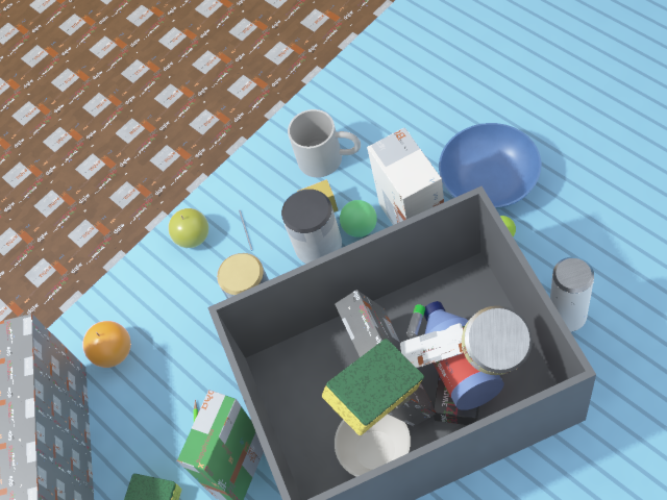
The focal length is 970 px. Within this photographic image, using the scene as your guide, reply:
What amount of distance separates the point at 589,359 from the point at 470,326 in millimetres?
230

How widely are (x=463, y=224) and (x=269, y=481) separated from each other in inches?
17.47

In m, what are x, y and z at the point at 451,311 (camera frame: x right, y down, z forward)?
(0.171, 0.090, 1.401)

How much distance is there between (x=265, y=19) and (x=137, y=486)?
1.879 metres

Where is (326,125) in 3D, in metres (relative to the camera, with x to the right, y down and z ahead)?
(-0.011, -0.197, 1.535)

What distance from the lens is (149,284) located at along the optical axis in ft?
4.934

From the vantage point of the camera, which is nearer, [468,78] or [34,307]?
[468,78]

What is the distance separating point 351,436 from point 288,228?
309 mm

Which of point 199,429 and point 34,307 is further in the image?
point 34,307

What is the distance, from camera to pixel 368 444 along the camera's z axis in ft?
4.339

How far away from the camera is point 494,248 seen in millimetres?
1344

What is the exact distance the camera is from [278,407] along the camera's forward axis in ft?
4.501

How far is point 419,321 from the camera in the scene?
1308mm

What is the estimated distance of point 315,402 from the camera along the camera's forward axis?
1.367m

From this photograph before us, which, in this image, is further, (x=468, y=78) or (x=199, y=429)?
(x=468, y=78)

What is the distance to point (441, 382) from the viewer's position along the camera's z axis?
1.317 m

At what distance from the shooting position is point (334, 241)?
4.716ft
